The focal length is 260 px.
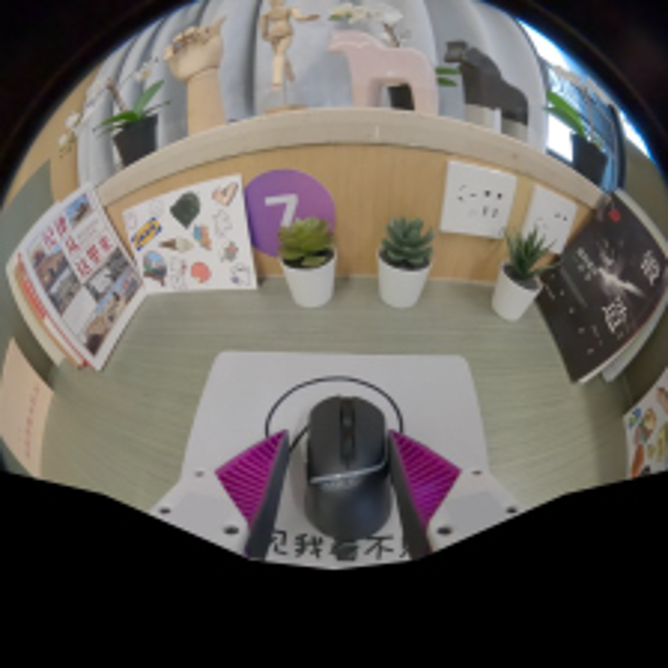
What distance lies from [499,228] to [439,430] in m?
0.236

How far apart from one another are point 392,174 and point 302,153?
0.092 m

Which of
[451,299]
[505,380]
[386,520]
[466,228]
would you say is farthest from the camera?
[451,299]

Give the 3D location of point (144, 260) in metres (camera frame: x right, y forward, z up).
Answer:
(-0.282, 0.299, 0.107)

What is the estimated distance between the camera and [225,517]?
67 mm

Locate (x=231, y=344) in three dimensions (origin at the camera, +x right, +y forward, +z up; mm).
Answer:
(-111, 264, -12)

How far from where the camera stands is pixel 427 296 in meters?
0.299

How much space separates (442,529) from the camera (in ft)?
0.201

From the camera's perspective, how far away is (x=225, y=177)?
0.753ft

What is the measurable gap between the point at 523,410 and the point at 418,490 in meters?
0.182

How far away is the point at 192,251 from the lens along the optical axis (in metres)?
0.291

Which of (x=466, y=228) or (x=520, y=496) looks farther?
(x=466, y=228)

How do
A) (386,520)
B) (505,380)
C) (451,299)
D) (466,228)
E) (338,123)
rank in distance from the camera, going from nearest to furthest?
(386,520)
(338,123)
(505,380)
(466,228)
(451,299)

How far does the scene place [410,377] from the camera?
0.228m

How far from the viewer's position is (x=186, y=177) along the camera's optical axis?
0.225 meters

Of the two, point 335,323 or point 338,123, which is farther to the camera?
point 335,323

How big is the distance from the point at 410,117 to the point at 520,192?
0.150 metres

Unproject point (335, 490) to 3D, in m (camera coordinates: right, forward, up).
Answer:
(0.001, 0.131, -0.091)

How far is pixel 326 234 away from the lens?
0.246m

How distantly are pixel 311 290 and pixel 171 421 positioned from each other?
198mm

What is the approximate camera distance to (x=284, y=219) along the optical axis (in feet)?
0.885

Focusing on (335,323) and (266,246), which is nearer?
(335,323)

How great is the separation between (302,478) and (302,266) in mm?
199
